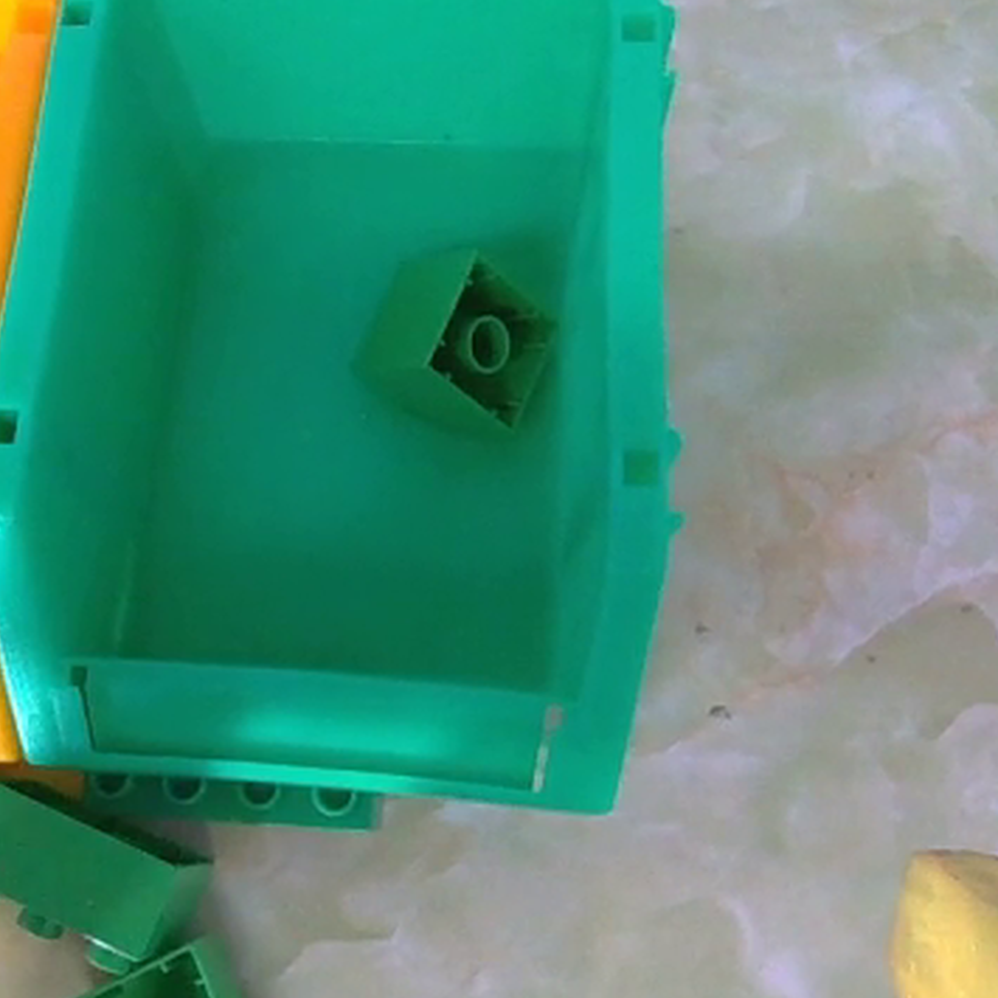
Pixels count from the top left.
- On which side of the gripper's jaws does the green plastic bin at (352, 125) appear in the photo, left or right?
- Left.
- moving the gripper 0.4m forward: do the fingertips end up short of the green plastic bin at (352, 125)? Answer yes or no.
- No.
